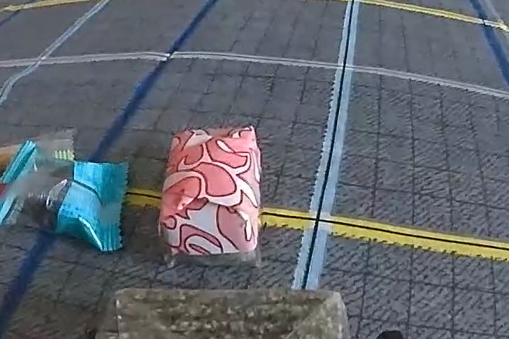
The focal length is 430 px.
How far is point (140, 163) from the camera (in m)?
0.184
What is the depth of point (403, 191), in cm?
16.4
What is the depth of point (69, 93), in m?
0.229
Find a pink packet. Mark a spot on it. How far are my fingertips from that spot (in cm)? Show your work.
Where the fingertips would meet: pixel (247, 337), depth ≈ 12.9 cm
Pink packet: pixel (210, 187), depth ≈ 13.9 cm
Forward = object depth − fingertip depth = 13.9 − 12.9 = 1.0 cm
Right of the fingertips ≈ -1.2 cm
Down from the fingertips ≈ -4.7 cm
Straight-line distance = √(forward² + right² + down²) = √(1.0² + (-1.2)² + (-4.7)²) = 5.0 cm
